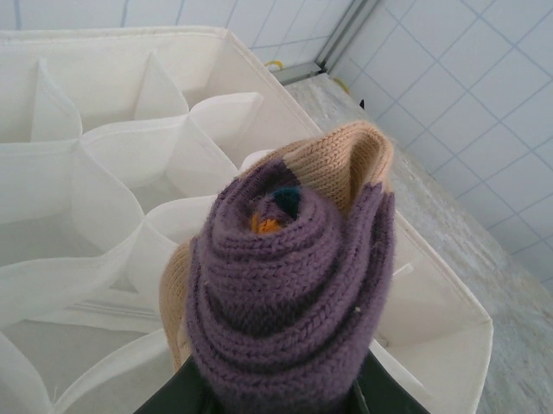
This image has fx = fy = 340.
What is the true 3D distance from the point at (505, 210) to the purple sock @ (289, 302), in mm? Straight line: 667 mm.
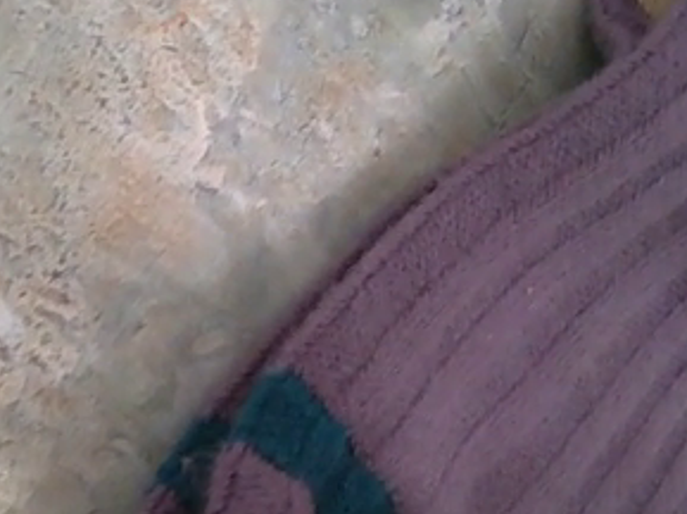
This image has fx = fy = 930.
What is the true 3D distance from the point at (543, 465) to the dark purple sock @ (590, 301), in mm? Straight line: 24 mm.
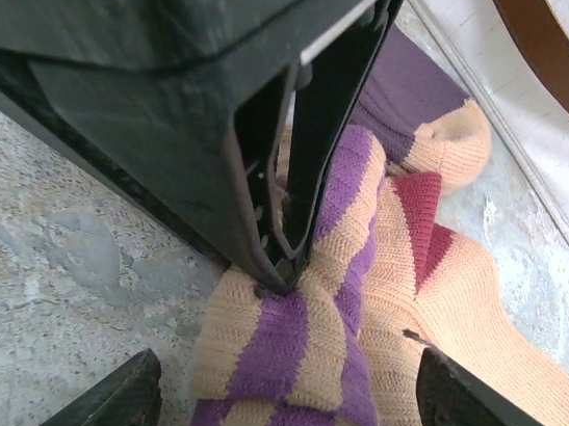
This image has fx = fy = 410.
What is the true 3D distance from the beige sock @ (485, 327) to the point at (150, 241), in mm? Straight line: 124 mm.
